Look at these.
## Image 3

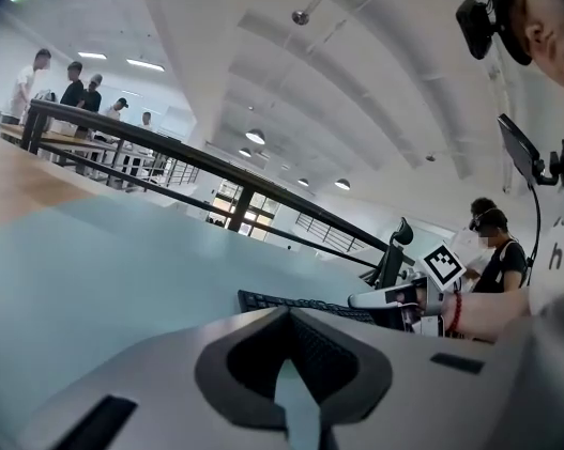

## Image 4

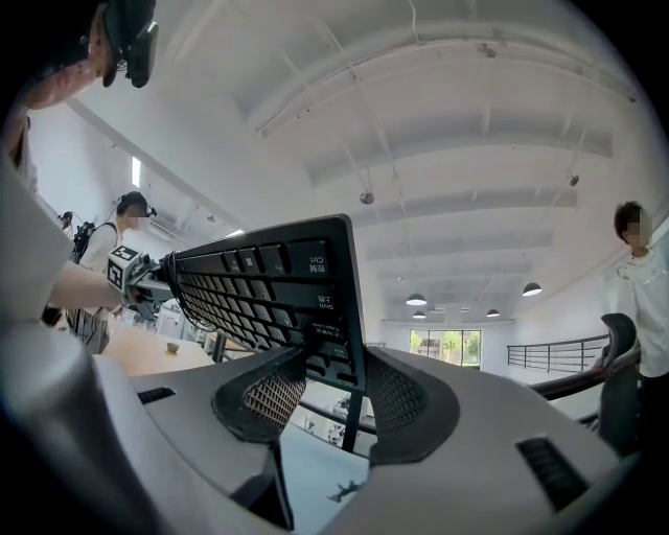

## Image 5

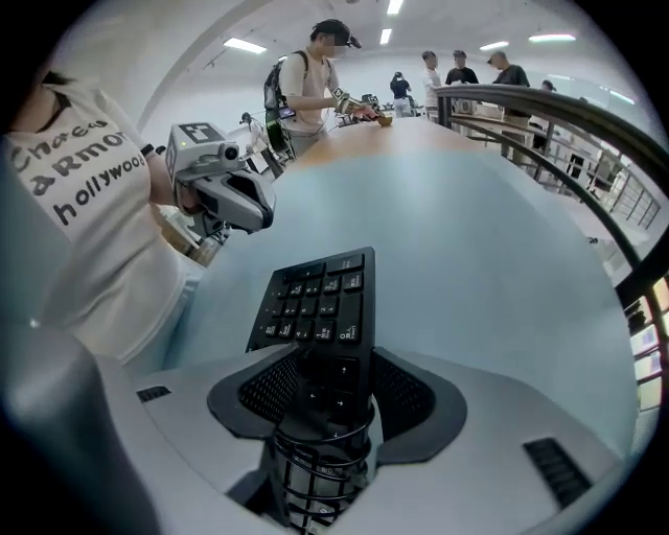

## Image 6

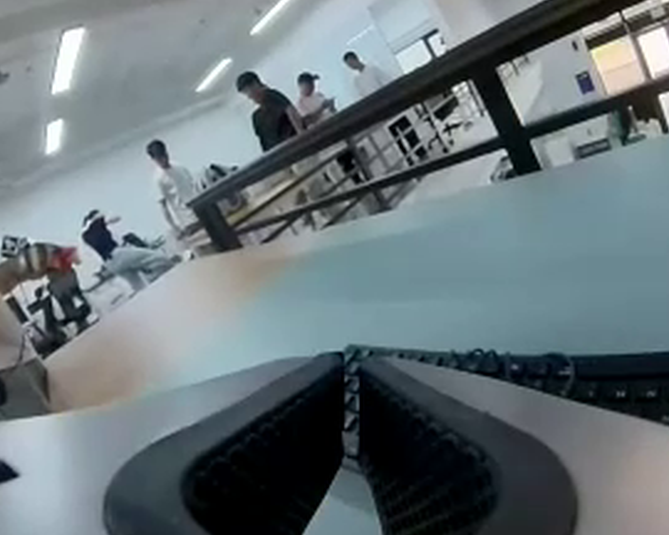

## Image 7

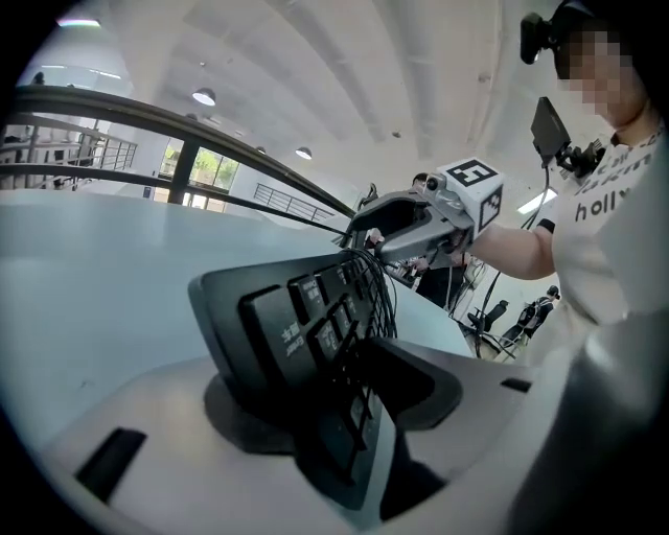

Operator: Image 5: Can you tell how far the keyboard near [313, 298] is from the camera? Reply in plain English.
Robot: Roughly 0.13 m from the viewpoint.
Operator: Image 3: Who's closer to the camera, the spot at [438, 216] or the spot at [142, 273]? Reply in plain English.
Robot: The spot at [142, 273] is nearer the lens.
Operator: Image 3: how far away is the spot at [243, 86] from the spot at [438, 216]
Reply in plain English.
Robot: About 6.34 m, straight-line.
